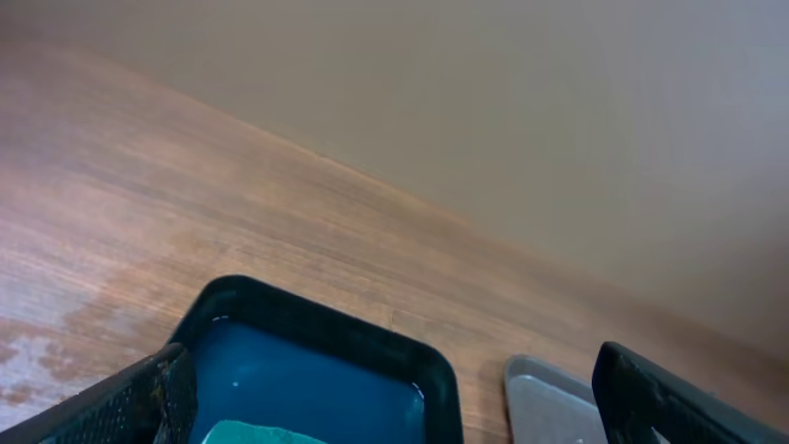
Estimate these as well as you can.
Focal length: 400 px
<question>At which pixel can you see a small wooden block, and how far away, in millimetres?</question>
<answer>I can't find the small wooden block in this picture.</answer>
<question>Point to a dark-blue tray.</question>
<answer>(319, 333)</answer>
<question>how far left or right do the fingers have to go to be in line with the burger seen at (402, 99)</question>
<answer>This photo doesn't show any burger.</answer>
